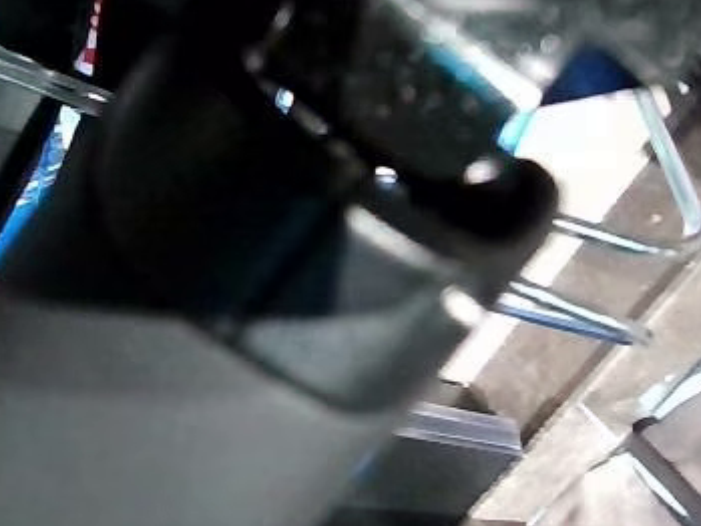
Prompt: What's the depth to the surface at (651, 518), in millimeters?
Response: 981 millimeters.

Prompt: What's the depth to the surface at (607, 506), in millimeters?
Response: 1016 millimeters.

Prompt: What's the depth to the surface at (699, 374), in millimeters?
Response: 973 millimeters.

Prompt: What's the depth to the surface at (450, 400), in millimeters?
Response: 979 millimeters.

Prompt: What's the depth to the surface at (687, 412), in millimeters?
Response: 976 millimeters.

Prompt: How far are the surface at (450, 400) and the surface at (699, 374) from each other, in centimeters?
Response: 35.6 centimeters.

